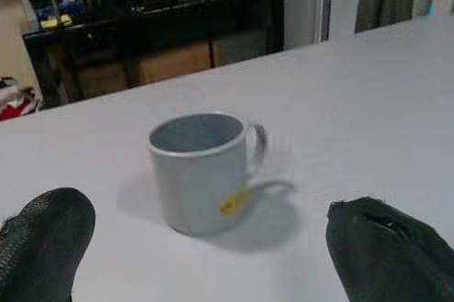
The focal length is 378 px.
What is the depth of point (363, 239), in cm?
8.2
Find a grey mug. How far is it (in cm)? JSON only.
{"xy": [198, 170], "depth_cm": 26.0}
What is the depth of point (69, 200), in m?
0.090
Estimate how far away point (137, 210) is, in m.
0.339
